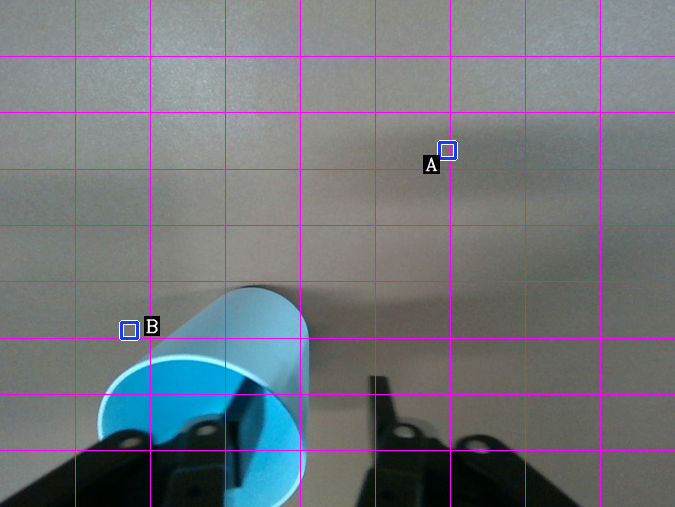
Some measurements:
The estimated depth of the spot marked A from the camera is 19.0 cm.
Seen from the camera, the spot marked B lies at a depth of 22.6 cm.
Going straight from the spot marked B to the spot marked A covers 19.4 cm.
